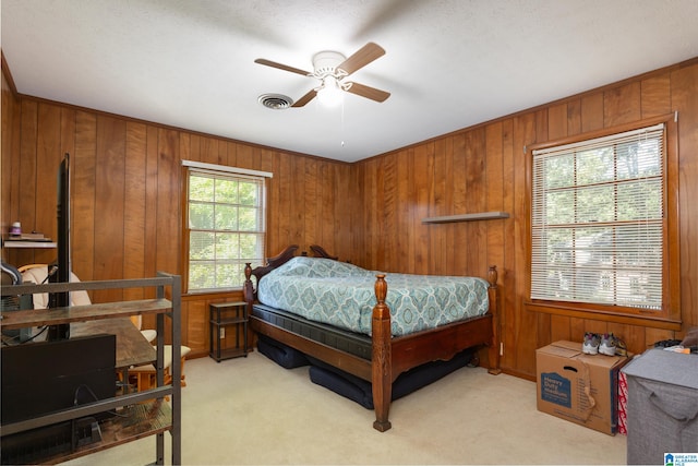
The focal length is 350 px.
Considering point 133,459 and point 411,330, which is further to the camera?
point 411,330

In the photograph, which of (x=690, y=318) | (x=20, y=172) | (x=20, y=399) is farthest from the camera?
(x=20, y=172)

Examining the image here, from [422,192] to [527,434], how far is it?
9.04 ft

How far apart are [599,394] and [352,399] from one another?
5.83ft

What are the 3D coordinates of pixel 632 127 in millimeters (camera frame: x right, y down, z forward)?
(2223, -831, 2736)

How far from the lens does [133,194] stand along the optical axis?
3.61m

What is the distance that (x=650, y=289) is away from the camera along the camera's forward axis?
262 centimetres

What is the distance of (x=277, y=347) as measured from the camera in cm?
384

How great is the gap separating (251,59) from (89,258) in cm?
251

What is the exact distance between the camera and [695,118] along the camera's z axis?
2.48 m

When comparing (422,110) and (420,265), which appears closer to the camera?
(422,110)

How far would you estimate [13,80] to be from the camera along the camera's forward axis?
2.77 m

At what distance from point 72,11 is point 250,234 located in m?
2.75

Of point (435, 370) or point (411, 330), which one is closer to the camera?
point (411, 330)

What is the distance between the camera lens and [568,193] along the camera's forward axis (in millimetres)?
3109

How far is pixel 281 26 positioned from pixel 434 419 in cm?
284

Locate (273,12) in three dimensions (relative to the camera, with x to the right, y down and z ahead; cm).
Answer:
(-43, -125, 198)

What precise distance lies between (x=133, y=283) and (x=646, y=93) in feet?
11.9

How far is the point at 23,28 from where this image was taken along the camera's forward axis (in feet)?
6.97

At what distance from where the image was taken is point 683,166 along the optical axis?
2.51 m

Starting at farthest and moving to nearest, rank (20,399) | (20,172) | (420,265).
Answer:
(420,265) > (20,172) > (20,399)

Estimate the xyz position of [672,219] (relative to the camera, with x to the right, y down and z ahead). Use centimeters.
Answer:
(235, -10, 253)

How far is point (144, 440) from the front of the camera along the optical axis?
2305mm
